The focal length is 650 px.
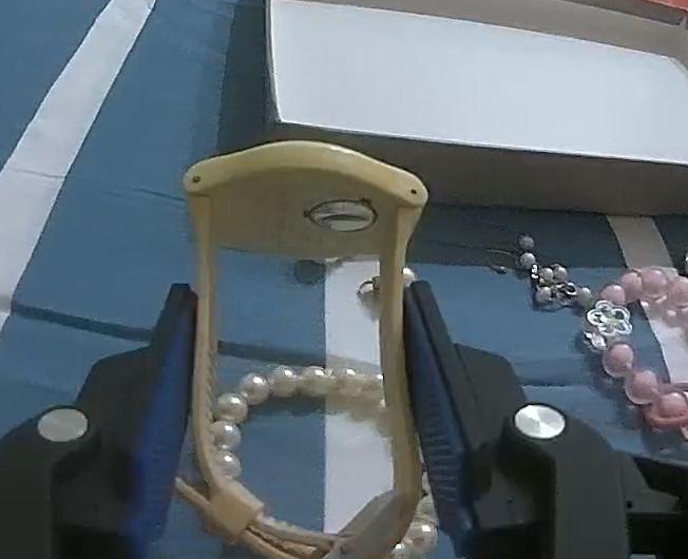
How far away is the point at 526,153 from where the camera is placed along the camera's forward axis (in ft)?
0.79

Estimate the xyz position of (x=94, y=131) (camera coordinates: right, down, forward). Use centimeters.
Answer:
(-10.6, -6.1, 25.7)

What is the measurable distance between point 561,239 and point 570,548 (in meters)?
0.22

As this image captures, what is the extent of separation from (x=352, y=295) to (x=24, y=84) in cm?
18.5

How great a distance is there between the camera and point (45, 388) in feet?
0.58

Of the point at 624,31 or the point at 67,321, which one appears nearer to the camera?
the point at 67,321

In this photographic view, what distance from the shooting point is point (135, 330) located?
0.20m

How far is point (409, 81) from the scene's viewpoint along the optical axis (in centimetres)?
32.7

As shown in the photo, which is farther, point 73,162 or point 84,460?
point 73,162

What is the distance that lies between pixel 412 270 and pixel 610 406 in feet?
0.29

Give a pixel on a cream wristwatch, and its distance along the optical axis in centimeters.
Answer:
[304,195], 12.0 centimeters

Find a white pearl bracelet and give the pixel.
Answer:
(304, 390)

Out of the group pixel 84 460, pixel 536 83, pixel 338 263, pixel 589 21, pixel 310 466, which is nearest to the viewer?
pixel 84 460

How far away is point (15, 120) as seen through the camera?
0.25 meters

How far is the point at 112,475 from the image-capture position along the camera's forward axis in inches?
2.88

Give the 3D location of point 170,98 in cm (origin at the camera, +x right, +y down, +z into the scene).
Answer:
(-8.0, -8.2, 28.2)

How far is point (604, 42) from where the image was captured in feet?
1.35

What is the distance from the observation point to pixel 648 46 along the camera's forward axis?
16.50 inches
